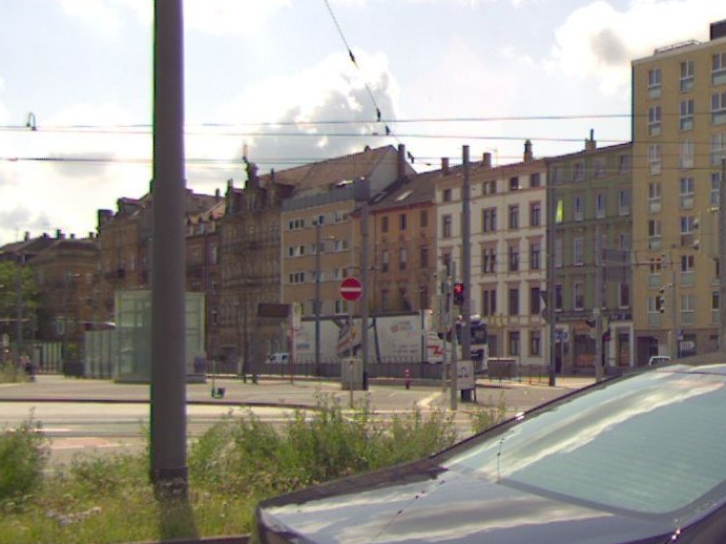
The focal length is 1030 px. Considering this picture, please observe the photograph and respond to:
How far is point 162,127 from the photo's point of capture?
9.27m

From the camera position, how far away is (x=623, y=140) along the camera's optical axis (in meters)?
76.9

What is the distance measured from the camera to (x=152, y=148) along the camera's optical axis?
9273 millimetres

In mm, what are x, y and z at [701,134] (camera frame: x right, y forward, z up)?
(23830, 70754, 9434)

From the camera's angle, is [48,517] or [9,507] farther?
[9,507]

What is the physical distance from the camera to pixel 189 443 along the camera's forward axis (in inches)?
418

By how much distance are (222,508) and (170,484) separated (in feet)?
3.84

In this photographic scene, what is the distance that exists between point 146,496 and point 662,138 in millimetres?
70778

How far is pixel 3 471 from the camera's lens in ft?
29.1

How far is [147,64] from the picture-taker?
30.5 ft

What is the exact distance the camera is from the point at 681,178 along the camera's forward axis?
72.1 m

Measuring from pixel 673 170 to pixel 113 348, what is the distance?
40.4 m

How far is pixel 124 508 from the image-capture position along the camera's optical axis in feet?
25.7

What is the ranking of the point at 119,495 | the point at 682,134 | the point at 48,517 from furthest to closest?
the point at 682,134 > the point at 119,495 > the point at 48,517

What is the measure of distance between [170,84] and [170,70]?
0.13m

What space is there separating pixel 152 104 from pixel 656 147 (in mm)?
69092

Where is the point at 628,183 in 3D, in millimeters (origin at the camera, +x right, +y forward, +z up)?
(19962, 76059, 6513)

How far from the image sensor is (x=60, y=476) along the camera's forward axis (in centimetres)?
973

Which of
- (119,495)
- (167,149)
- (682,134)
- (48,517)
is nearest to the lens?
(48,517)

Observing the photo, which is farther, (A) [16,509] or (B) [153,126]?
(B) [153,126]

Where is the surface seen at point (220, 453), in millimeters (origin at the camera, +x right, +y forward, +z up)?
(-1319, 10295, -1679)

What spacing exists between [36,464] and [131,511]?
91.0 inches

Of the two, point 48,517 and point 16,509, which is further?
point 16,509
